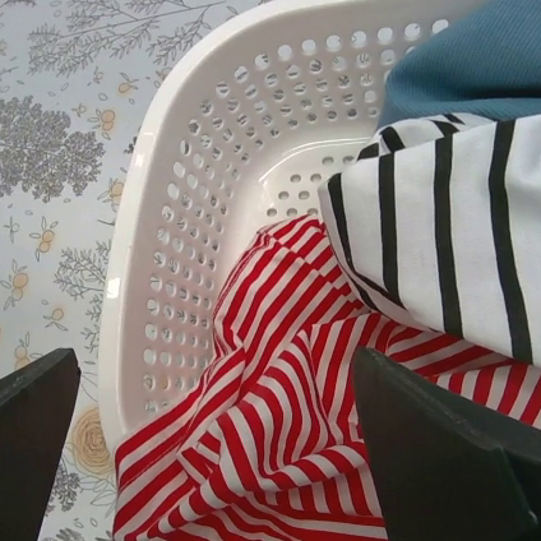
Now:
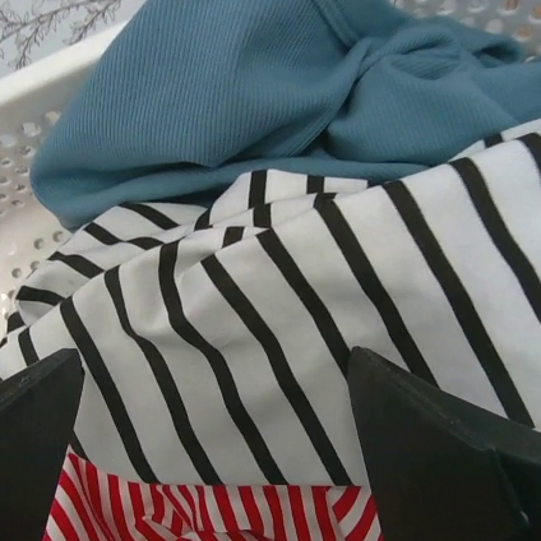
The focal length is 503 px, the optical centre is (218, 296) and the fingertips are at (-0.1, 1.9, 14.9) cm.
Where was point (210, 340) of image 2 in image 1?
out of view
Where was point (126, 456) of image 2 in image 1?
[439, 294]
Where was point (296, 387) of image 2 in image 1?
out of view
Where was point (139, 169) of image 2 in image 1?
[494, 90]
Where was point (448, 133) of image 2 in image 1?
out of view
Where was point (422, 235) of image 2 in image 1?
out of view
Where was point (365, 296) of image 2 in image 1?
out of view
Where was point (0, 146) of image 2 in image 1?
[351, 43]
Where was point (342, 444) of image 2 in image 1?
out of view
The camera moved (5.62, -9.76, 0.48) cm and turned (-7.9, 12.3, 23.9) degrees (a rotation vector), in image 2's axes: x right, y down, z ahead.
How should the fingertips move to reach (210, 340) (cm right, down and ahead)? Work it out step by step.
Same point in image 1: out of view, so can't triangulate
Depth by eye ≈ 15.1 cm
Right of the camera = (x - centre x) · depth / focal length = (210 - 218) · 15.1 / 503 = -0.2 cm
Down from the camera = (y - centre y) · depth / focal length = (340 - 296) · 15.1 / 503 = 1.3 cm
Offset = (right, down, depth) - fingertips = (-0.2, 1.3, 15.1) - (-0.1, 1.9, 14.9) = (-0.1, -0.6, 0.2) cm
Between the fingers? maybe
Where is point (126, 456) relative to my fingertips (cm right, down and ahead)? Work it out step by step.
Same point in image 1: (439, 294)
Lens distortion: small
Corrected for the turn = (439, 294) rotated by (7.9, -12.3, -23.9) degrees = (293, 164)
Disparity in y = 164 - 456 = -292 px
Pixels from centre = 164 - 296 = -132 px
Depth = (focal length · move down - pixels from centre · move ahead) / disparity = (503 · (-9.76) - (-132) · 0.48) / (-292) = (-4909.28 - (-63.36)) / (-292) = -4845.92 / (-292) = 16.6 cm
Right of the camera = (x - centre x) · depth / focal length = (126 - 218) · 16.6 / 503 = -3.0 cm
Down from the camera = (y - centre y) · depth / focal length = (456 - 296) · 16.6 / 503 = 5.3 cm
Offset = (right, down, depth) - fingertips = (-3.0, 5.3, 16.6) - (-0.1, 1.9, 14.9) = (-2.9, 3.4, 1.7) cm
Between the fingers? no
